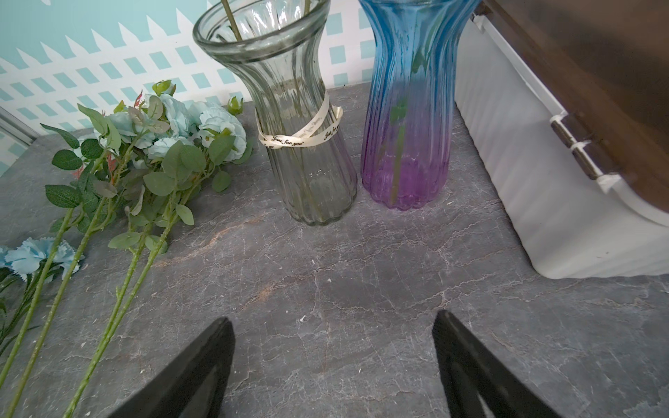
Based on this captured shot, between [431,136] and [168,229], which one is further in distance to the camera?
[168,229]

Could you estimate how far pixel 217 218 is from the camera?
0.354 metres

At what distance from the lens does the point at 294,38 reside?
0.146 meters

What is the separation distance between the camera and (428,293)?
25.0 centimetres

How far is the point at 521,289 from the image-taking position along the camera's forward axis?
237mm

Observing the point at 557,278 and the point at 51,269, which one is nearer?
the point at 557,278

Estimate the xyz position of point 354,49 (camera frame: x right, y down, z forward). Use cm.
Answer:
(5.1, -28.3, 46.4)

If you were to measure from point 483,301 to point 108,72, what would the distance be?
0.774 meters

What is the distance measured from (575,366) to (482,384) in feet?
0.753

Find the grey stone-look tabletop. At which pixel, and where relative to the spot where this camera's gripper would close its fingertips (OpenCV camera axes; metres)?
(362, 271), offset (0.039, 0.025, 0.180)

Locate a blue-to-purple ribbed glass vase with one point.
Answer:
(408,108)

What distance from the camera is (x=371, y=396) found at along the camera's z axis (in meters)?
0.213

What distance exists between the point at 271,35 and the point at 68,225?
421mm

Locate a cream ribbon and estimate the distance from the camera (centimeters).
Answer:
(295, 140), 20.8 centimeters

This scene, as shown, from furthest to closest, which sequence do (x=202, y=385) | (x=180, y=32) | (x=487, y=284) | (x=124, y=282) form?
(x=180, y=32) → (x=124, y=282) → (x=487, y=284) → (x=202, y=385)

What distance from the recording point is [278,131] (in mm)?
206

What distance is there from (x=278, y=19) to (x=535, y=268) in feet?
1.076

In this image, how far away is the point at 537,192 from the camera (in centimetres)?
21.7

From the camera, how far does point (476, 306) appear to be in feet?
0.776

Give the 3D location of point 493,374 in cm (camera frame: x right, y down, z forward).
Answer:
(4.5, 4.4, 6.4)
